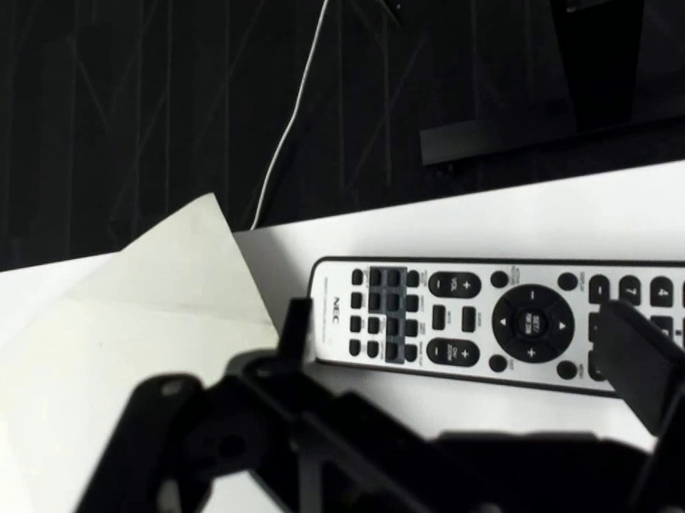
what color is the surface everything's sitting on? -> White
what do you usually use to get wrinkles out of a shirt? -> An iron
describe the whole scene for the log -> A gripper with black fingers is over a white surface holding a silver and black remote and a pale sheet that looks like paper. Past the edge of the surface is a dark floor, with a thin white cable running across it.
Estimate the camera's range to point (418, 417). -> 22.0 centimeters.
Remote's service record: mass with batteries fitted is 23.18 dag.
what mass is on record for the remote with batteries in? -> 23.18 dag
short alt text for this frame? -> NEC remote beside a robot gripper
